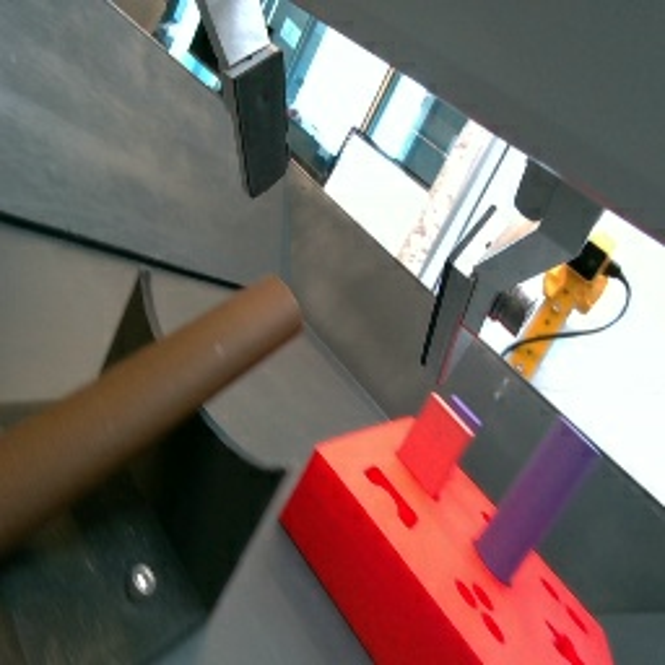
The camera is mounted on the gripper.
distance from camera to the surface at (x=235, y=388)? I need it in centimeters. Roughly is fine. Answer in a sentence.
The camera is 37 centimeters from the surface at (x=235, y=388).
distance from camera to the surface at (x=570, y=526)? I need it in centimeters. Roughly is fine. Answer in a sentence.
The camera is 49 centimeters from the surface at (x=570, y=526).
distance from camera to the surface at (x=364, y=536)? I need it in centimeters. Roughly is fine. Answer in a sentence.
The camera is 25 centimeters from the surface at (x=364, y=536).
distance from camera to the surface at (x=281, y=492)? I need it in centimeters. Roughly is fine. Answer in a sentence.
The camera is 30 centimeters from the surface at (x=281, y=492).
